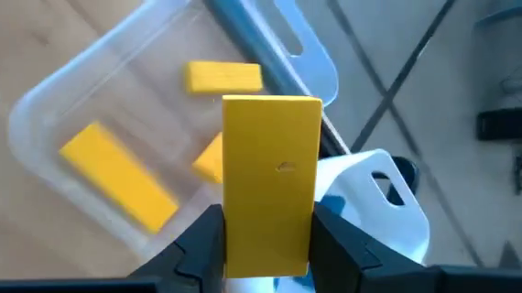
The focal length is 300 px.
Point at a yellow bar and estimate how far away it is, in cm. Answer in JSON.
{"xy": [270, 123], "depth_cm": 8.1}
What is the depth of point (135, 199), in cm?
22.0
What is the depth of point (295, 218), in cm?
8.8
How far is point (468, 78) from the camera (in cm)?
242.3
